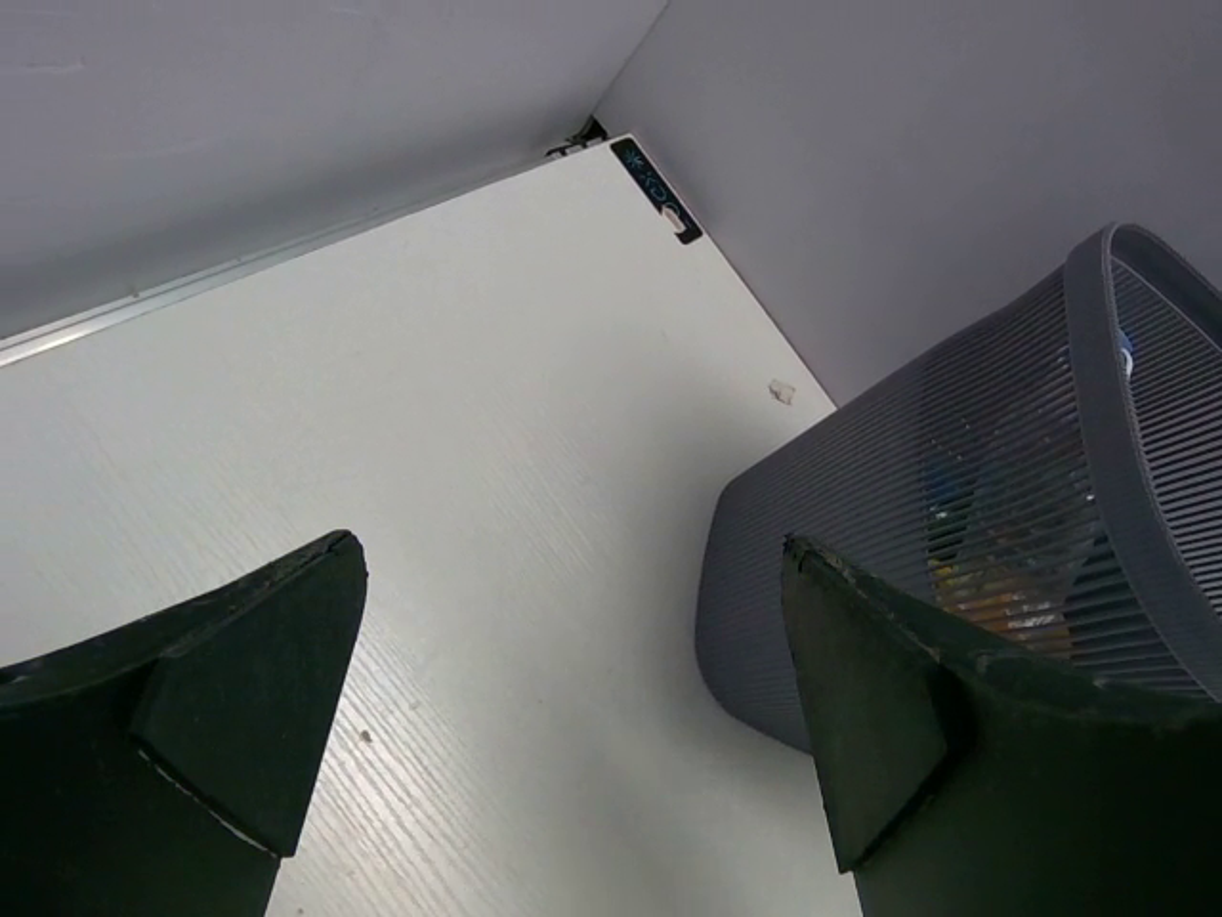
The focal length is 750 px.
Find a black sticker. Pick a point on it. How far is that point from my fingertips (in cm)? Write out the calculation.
Where the fingertips would meet: pixel (569, 550), depth ~ 14.9 cm
Black sticker: pixel (631, 153), depth ~ 66.5 cm
Ahead = object depth - fingertip depth = 66.5 - 14.9 = 51.6 cm
Right of the fingertips ~ 3.6 cm
Down from the fingertips ~ -29.4 cm
Straight-line distance = sqrt(ahead**2 + right**2 + down**2) = sqrt(51.6**2 + 3.6**2 + (-29.4)**2) = 59.5 cm
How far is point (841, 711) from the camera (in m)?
0.112
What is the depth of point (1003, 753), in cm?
6.7
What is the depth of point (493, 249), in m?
0.542
